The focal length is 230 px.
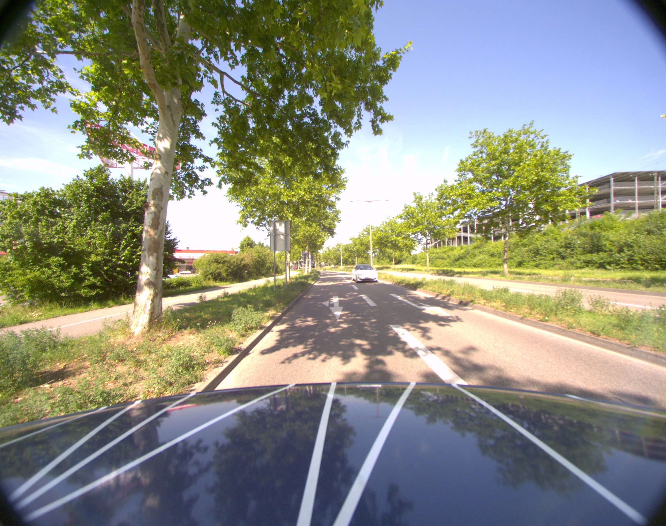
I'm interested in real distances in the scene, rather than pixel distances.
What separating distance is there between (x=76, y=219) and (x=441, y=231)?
1409 inches

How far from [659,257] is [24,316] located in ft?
119

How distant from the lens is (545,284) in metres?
14.0

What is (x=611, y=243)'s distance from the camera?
2280 cm

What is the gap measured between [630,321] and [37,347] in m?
10.2

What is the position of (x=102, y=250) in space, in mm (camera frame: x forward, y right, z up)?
(10815, -10700, 698)

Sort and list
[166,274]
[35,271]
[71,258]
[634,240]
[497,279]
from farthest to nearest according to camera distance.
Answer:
[634,240]
[497,279]
[166,274]
[71,258]
[35,271]

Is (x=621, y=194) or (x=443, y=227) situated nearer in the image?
(x=443, y=227)

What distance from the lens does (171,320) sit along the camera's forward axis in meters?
6.05

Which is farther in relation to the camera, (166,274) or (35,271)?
(166,274)

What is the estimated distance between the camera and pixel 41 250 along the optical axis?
8.82 meters

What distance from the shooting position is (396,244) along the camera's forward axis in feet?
159

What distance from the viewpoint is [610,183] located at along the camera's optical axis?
180ft

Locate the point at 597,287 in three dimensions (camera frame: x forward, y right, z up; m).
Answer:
(11.36, 12.79, -1.05)

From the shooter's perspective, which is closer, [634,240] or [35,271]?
[35,271]

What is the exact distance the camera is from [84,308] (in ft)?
31.7

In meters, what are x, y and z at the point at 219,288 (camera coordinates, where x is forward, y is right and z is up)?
(18.89, -9.32, -1.82)

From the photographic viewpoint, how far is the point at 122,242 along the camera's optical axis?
37.0 feet

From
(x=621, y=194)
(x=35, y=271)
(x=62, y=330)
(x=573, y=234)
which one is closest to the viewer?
(x=62, y=330)

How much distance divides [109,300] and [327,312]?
10.2 metres

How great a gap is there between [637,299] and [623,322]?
8446mm

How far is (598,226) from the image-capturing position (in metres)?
29.0

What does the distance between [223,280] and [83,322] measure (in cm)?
1407
